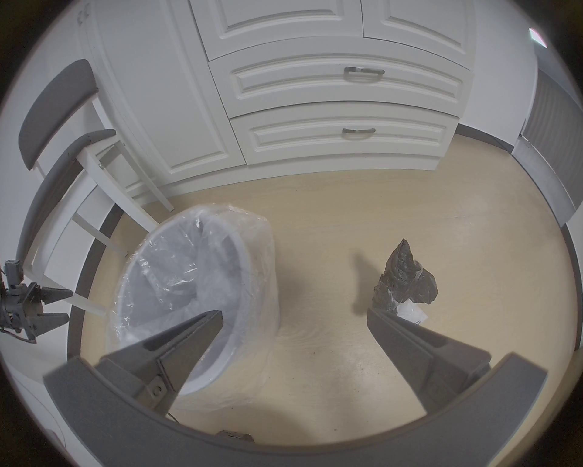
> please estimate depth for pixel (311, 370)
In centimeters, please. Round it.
The z-distance from the camera to pixel (311, 370) is 26 centimetres.
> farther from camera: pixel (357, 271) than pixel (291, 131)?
Nope
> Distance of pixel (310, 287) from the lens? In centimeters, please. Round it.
Seen from the camera, pixel (310, 287) lies at a depth of 37 centimetres.
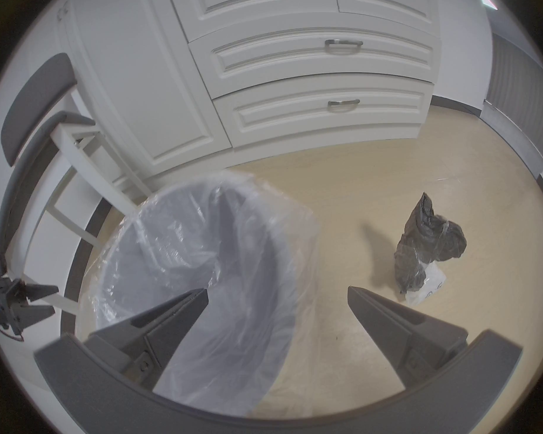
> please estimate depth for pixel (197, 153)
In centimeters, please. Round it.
The z-distance from the camera to pixel (197, 153) is 52 centimetres.
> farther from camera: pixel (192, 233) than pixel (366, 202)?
Nope
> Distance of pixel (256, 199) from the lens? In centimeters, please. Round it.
Seen from the camera, pixel (256, 199) lies at a depth of 12 centimetres.
